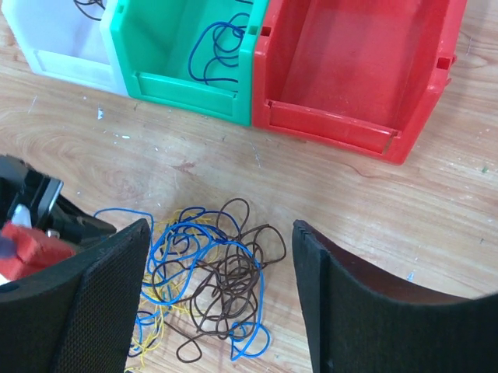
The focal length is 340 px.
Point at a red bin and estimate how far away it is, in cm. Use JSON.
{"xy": [355, 57], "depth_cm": 28.7}
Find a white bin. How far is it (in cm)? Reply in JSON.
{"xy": [64, 40], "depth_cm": 35.5}
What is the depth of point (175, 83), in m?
0.282
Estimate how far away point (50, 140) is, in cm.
36.9
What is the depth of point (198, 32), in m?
0.328
